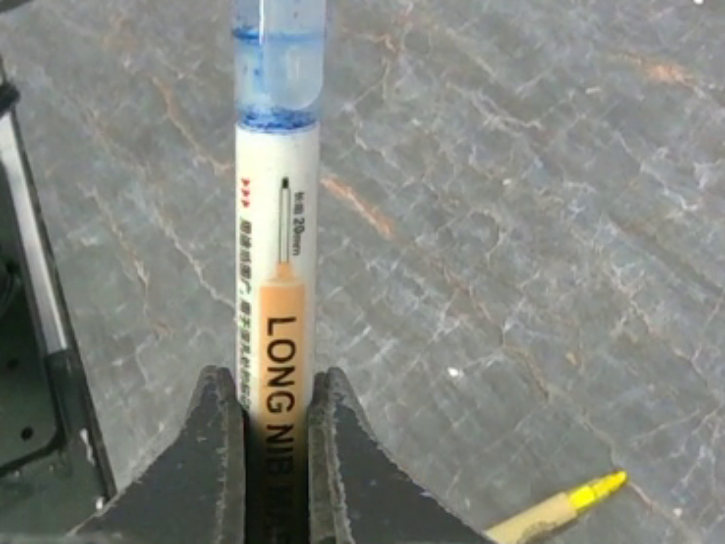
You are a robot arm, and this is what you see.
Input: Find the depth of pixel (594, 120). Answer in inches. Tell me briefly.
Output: That's 17.4 inches.
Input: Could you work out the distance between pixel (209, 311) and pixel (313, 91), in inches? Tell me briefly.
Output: roughly 12.5 inches
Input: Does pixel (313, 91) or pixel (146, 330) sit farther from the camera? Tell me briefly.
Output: pixel (146, 330)
